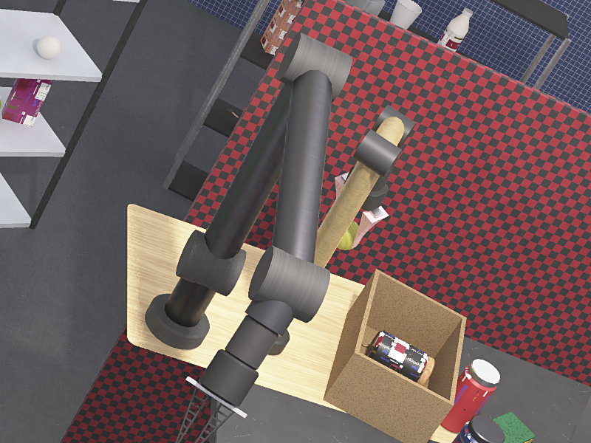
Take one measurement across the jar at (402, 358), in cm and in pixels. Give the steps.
True span ≈ 12.5 cm
Edge pixels: (371, 341), (430, 373)
Span in pixels = √((430 - 371)² + (373 - 341)²) = 67 px
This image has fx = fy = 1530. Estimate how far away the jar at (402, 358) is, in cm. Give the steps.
Depth = focal length · true span / span in pixels = 1530 · 12.5 / 67 = 285.4 cm
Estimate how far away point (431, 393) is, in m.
2.688
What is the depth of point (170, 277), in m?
2.805
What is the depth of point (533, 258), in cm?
341.9
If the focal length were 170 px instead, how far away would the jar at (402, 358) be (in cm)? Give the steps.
Depth = focal length · true span / span in pixels = 170 · 12.5 / 67 = 31.7 cm
